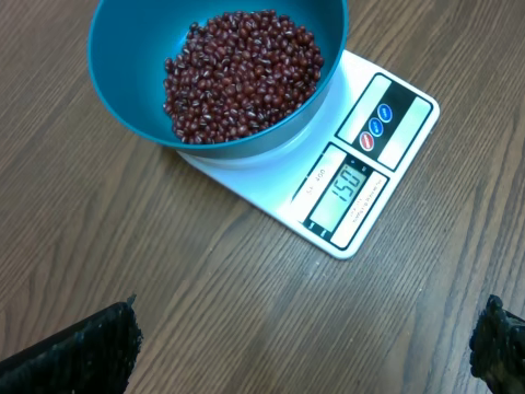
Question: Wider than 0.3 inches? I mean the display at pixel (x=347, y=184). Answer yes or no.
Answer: yes

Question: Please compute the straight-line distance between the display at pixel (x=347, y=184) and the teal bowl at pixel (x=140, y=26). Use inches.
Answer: 7.6

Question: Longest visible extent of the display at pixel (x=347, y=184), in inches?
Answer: 2.0

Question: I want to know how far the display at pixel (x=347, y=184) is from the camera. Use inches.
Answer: 10.9

